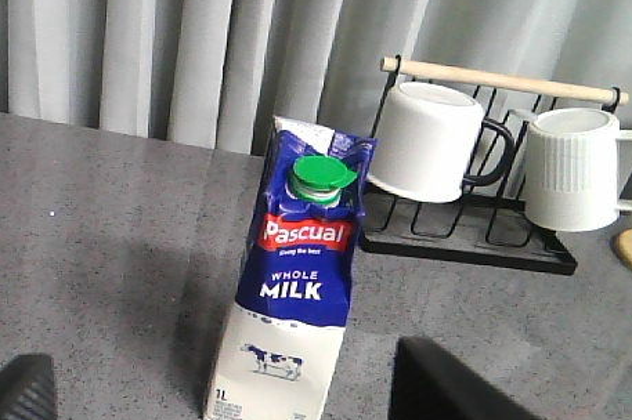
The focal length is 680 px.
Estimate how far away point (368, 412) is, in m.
0.493
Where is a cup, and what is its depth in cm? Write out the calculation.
Pixel: (430, 125)
Edges: (376, 130), (509, 163)
Span in pixels = √((509 − 376)² + (163 − 130)²) = 137 px
Real span ≈ 13.0 cm
Distance from the camera = focal length × real span / span in pixels = 680 × 13.0 / 137 = 64.5 cm
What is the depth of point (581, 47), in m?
0.736
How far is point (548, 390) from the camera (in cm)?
54.9
